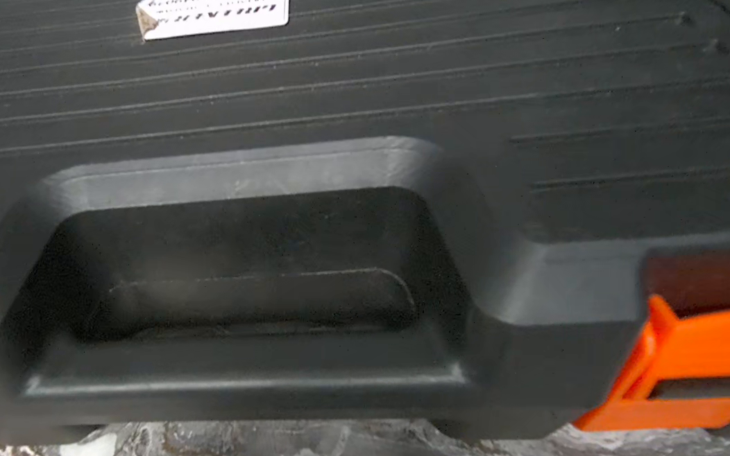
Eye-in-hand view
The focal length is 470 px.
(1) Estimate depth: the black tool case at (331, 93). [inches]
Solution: 5.9 inches
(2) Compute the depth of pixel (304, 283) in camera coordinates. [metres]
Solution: 0.158 metres
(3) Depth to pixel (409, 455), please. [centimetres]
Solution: 15.7 centimetres
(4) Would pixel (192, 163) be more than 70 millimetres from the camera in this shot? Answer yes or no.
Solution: yes
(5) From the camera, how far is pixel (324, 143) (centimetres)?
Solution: 13.4 centimetres
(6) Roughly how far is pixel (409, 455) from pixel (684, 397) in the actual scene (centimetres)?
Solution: 7.4 centimetres
